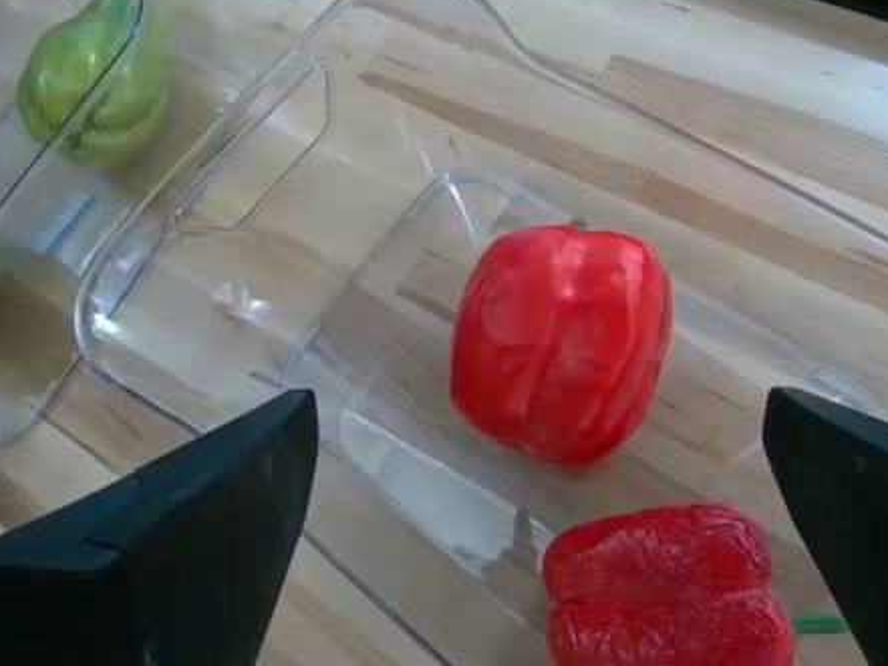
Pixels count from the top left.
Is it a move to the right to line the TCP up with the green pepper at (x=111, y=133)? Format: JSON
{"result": false}
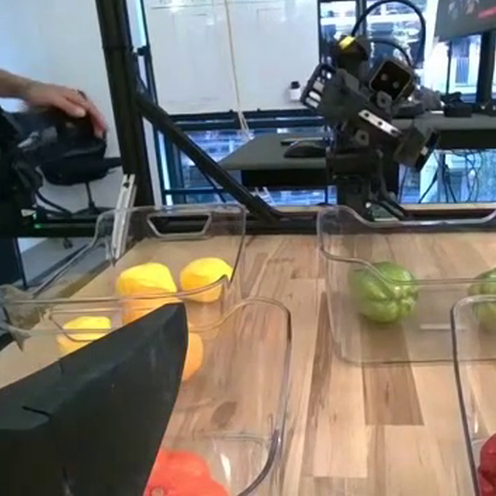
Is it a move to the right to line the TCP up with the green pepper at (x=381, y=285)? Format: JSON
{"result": true}
